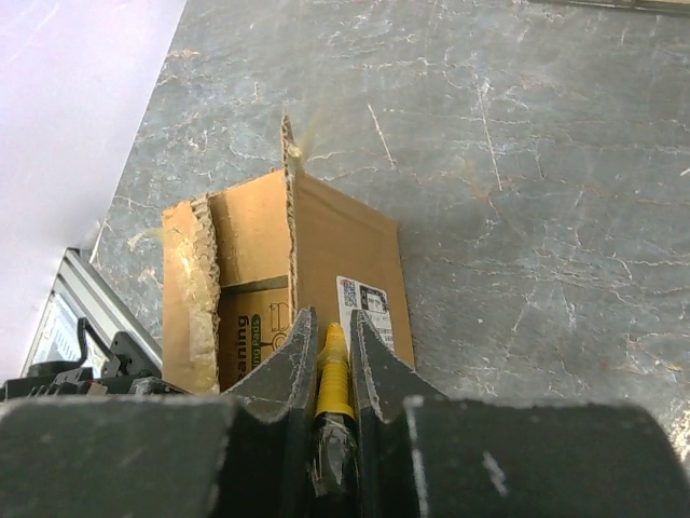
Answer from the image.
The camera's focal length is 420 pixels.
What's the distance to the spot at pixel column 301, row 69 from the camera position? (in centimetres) about 41.5 cm
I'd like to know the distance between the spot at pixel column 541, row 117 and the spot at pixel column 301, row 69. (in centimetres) about 23.7 cm
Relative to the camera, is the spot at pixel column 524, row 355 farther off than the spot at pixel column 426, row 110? nope
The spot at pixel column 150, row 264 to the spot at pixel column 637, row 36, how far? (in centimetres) about 51.6 cm
